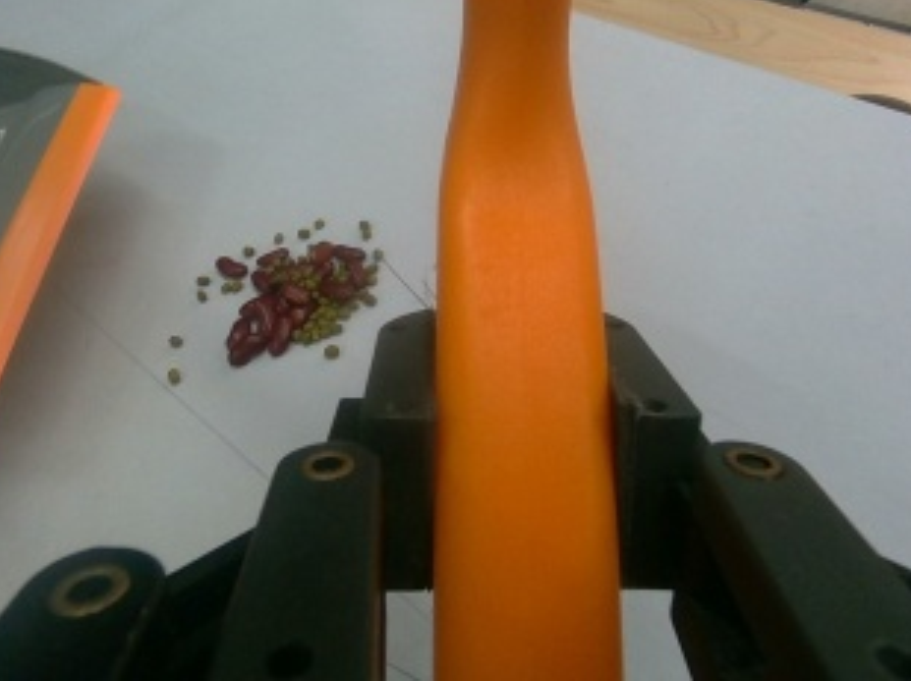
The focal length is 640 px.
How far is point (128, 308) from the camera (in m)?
0.269
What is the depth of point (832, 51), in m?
0.360
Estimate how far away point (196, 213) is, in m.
0.298
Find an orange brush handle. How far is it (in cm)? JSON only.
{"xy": [526, 573], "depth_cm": 7.3}
